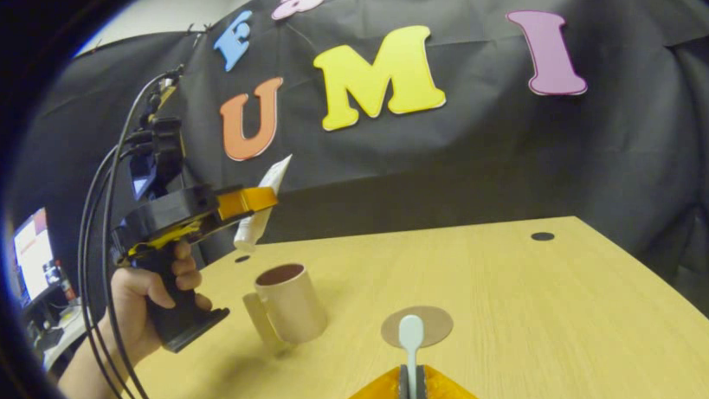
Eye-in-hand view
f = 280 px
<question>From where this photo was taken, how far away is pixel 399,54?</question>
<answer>0.691 meters.</answer>
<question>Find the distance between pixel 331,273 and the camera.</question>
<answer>0.541 meters.</answer>
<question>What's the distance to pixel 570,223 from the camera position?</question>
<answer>0.516 meters.</answer>
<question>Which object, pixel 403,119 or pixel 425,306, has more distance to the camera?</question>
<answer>Pixel 403,119.</answer>
